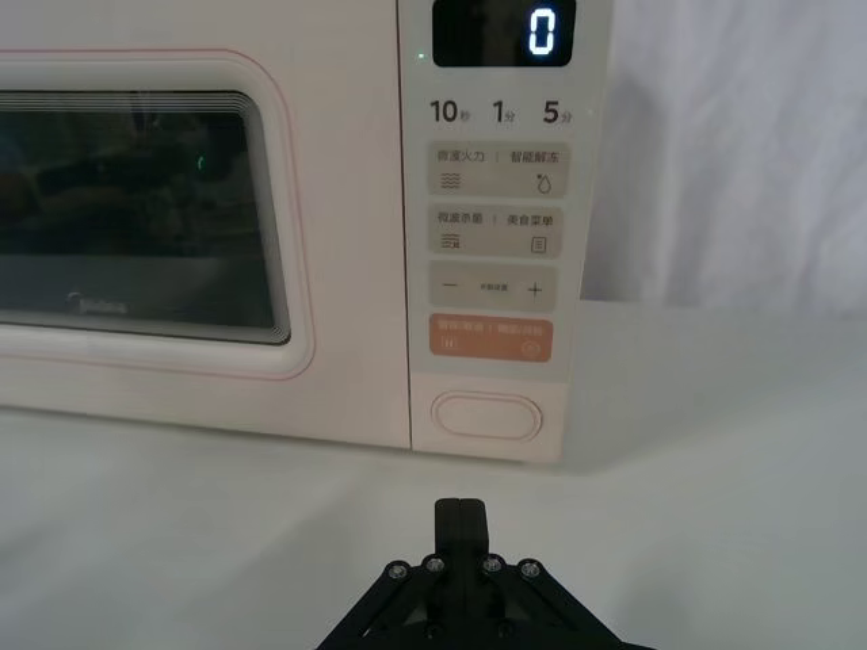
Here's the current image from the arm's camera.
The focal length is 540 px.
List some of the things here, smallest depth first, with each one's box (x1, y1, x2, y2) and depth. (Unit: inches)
white microwave oven: [0, 0, 612, 460], 9.5 in
white curtain: [584, 0, 867, 317], 20.0 in

